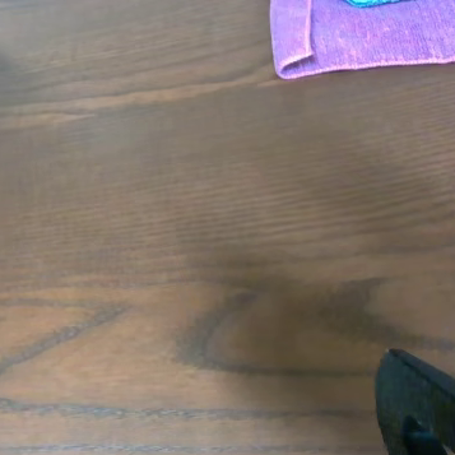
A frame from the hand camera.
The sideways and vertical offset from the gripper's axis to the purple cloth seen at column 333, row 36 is 13.5 cm to the right and 7.4 cm up.
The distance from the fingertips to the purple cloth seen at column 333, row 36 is 35.0 cm.
